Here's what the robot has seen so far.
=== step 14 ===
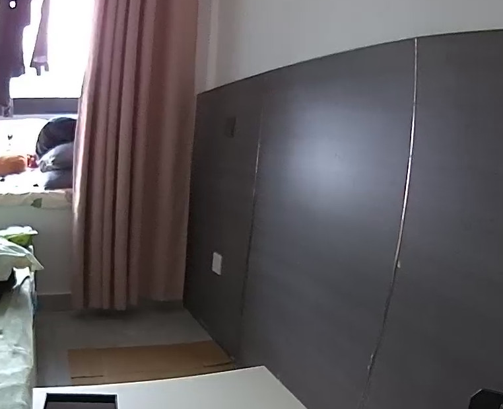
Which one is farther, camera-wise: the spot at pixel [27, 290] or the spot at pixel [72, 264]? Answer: As for the spot at pixel [27, 290] and the spot at pixel [72, 264], the farther away is the spot at pixel [72, 264].
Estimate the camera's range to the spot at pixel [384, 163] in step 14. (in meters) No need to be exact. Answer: Along the camera's viewing axis, the spot at pixel [384, 163] in step 14 is 1.0 metres out.
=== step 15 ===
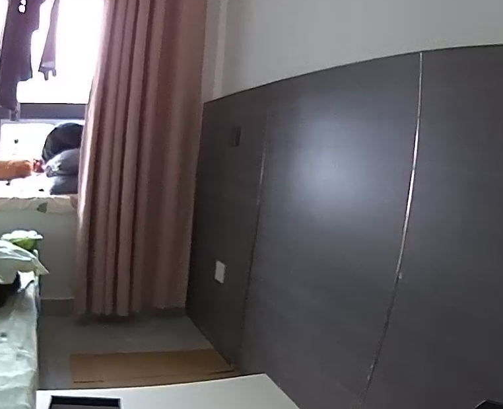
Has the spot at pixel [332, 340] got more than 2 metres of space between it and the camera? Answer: Nope.
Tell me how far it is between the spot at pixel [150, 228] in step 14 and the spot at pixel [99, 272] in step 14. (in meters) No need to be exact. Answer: Straight-line distance, the spot at pixel [150, 228] in step 14 to the spot at pixel [99, 272] in step 14: 0.3 metres.
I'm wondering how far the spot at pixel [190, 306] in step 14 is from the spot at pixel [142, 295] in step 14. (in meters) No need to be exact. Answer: The estimated distance from the spot at pixel [190, 306] in step 14 to the spot at pixel [142, 295] in step 14 is 0.3 metres.
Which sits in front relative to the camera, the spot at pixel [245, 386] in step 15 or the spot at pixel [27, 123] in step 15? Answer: Of the spot at pixel [245, 386] in step 15 and the spot at pixel [27, 123] in step 15, the camera is closer to the spot at pixel [245, 386] in step 15.
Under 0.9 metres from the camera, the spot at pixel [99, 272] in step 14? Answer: Nope.
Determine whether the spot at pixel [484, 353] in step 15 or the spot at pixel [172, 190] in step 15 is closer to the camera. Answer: Out of the spot at pixel [484, 353] in step 15 and the spot at pixel [172, 190] in step 15, closest to the camera is the spot at pixel [484, 353] in step 15.
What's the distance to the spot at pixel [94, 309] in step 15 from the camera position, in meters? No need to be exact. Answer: The spot at pixel [94, 309] in step 15 appears at a camera distance of 1.9 metres.
